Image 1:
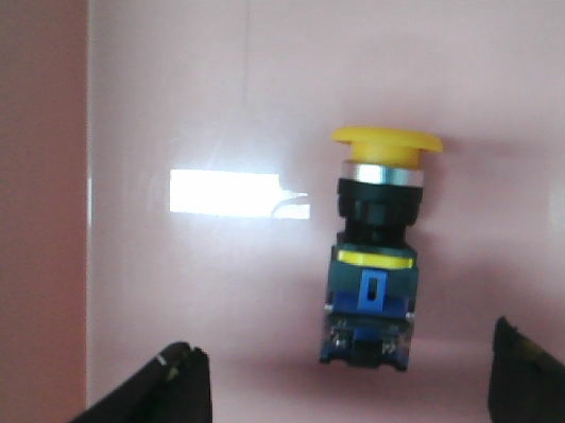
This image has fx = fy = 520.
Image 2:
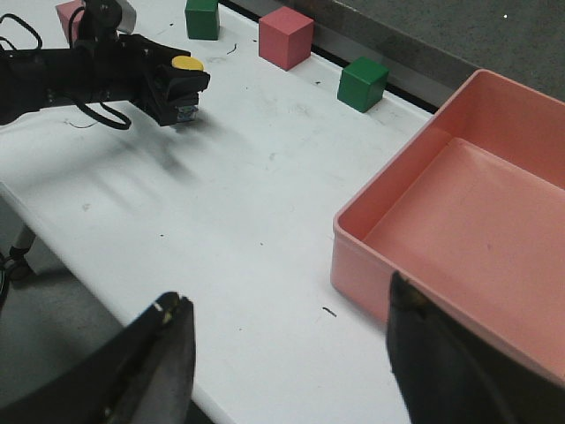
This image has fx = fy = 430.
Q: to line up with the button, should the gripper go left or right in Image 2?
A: left
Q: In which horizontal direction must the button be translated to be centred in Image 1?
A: left
